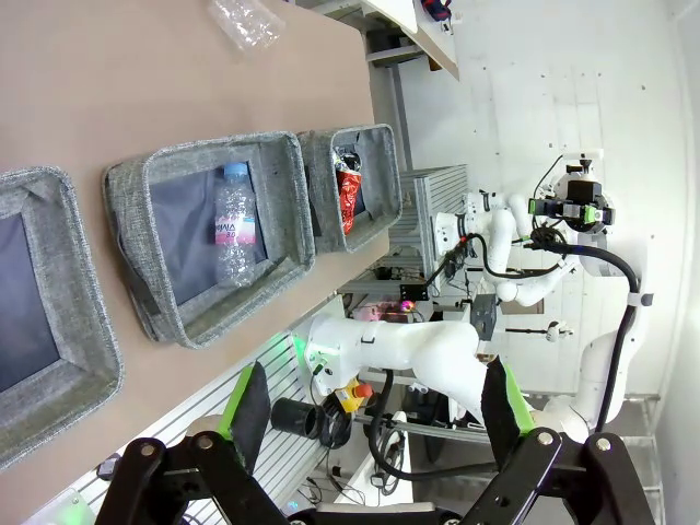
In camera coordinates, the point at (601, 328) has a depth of 299.8 cm.
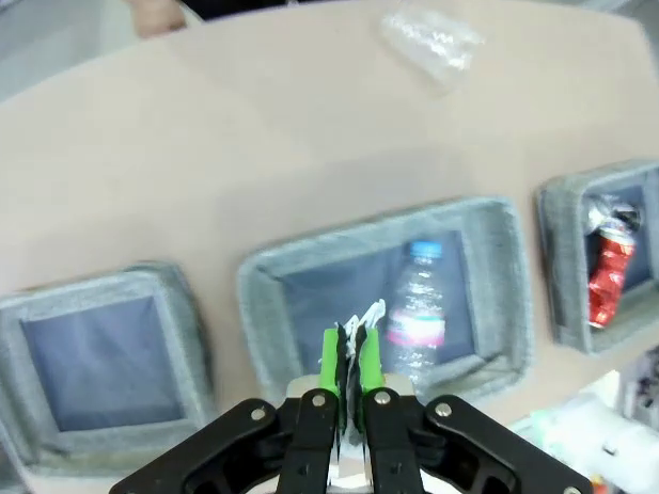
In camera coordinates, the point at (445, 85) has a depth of 43.0 cm.
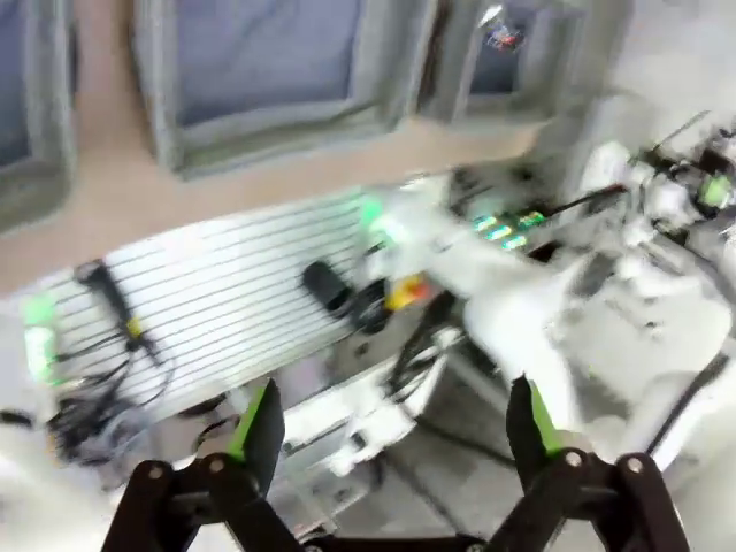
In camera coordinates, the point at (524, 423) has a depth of 11.6 cm.
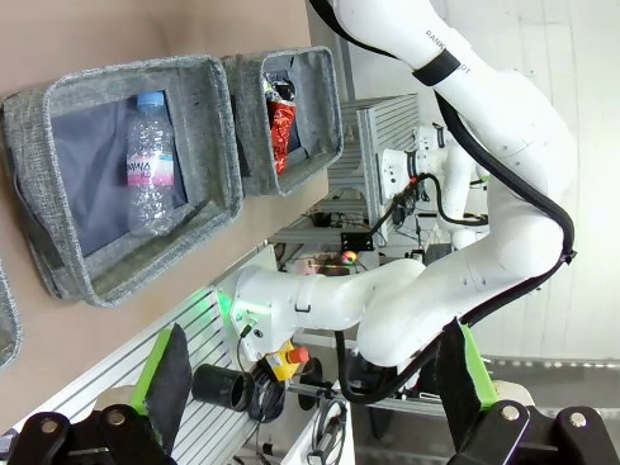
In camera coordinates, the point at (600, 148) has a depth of 270.9 cm.
